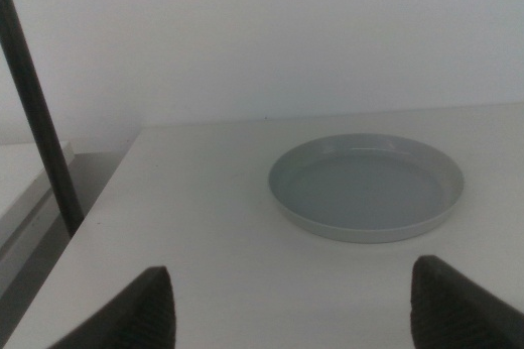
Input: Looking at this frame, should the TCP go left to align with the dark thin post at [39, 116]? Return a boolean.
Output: True
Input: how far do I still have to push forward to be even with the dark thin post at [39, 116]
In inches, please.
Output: 11.6
